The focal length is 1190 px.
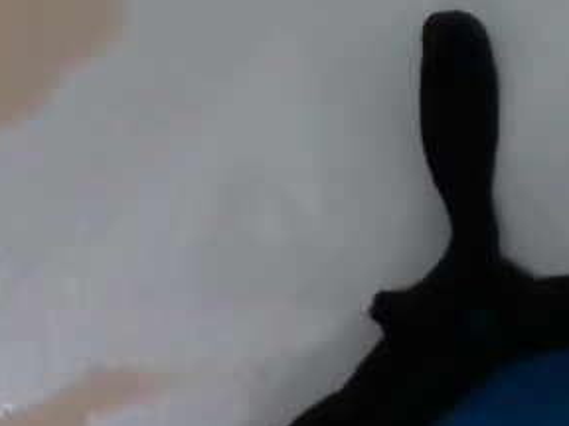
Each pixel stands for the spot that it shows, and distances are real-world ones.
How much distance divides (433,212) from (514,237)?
1.3 cm

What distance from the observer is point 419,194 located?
18.4 cm

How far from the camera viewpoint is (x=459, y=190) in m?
0.183

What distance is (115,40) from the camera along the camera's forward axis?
7.35 inches

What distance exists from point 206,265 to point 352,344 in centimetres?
2.5

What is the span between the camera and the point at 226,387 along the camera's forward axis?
0.182 m

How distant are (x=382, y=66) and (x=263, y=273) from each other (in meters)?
0.037

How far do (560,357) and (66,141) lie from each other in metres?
0.082

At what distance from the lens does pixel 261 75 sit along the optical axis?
0.186 meters

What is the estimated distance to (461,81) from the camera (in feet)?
0.604

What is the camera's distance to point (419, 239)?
18.3cm

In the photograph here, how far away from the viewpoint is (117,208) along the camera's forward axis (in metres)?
0.185

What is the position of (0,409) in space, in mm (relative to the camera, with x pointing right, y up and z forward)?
(-43, -30, 182)

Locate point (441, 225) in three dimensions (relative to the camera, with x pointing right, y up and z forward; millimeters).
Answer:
(24, -2, 183)

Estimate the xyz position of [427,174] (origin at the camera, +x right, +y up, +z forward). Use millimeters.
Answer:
(22, 6, 184)

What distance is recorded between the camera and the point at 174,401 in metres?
0.182

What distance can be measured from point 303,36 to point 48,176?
0.045m

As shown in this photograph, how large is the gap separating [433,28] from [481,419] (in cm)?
6.0
